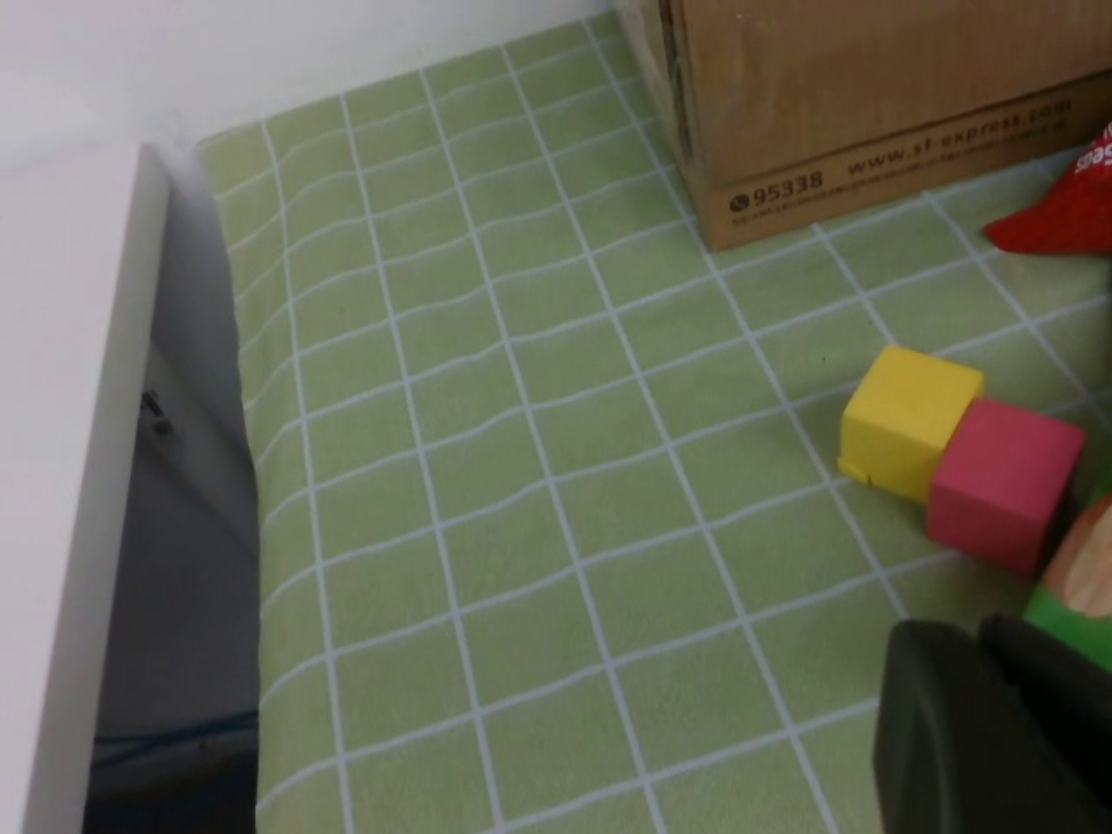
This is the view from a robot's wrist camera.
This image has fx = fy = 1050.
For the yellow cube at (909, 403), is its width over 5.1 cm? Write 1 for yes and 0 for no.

0

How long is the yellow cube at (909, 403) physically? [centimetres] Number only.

4.9

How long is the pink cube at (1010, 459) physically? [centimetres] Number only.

5.1

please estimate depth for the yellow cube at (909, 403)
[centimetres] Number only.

35.4

